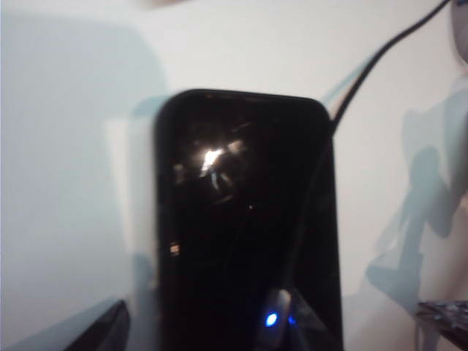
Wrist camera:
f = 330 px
<question>to reach the phone at (241,205) the gripper should move how much each direction in its frame
Give it in inches. Reply in plain English.</question>
<answer>The move that takes the tool tip to the phone at (241,205), in its own frame, is 0.4 inches right, 0.5 inches up and 1.3 inches forward.</answer>
